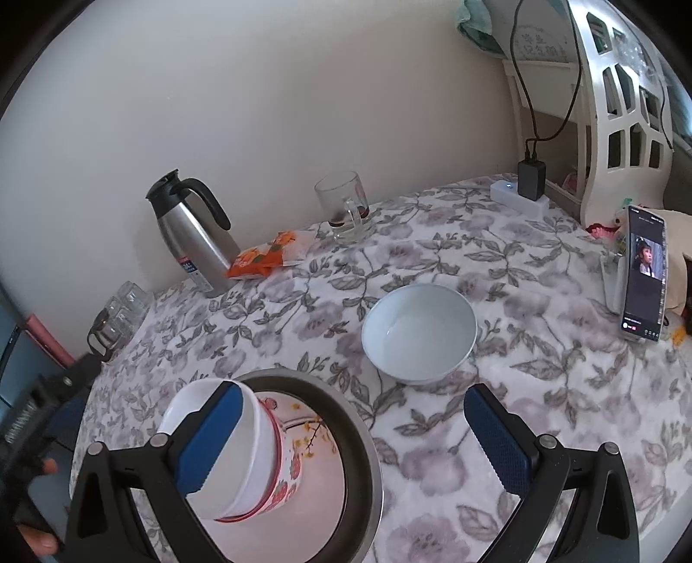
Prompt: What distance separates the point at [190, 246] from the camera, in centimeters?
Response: 44.0 cm

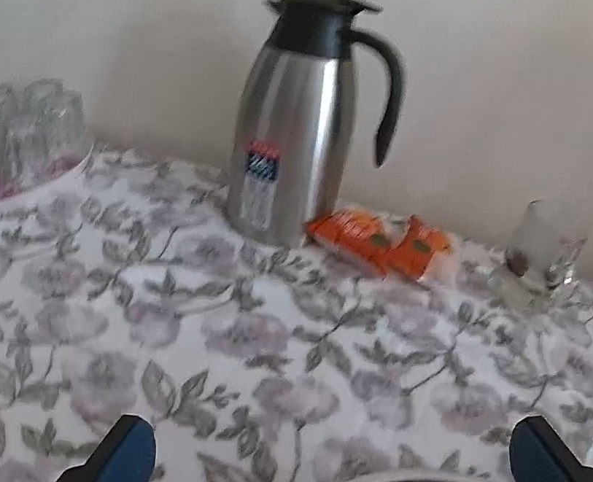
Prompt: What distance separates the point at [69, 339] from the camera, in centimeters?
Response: 34.8 cm

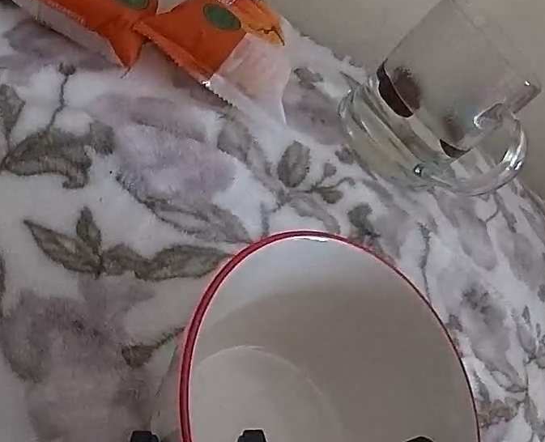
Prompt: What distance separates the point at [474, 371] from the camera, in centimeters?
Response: 25.7 cm

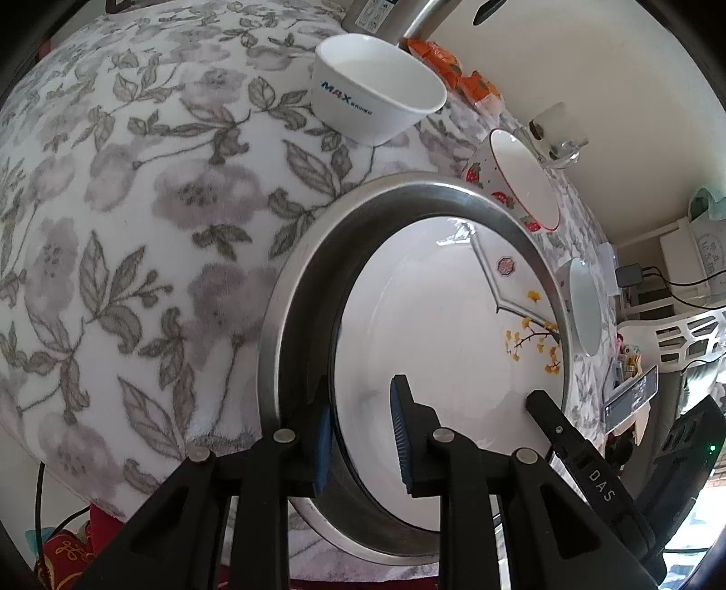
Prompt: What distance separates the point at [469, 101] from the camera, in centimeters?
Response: 29.1 cm

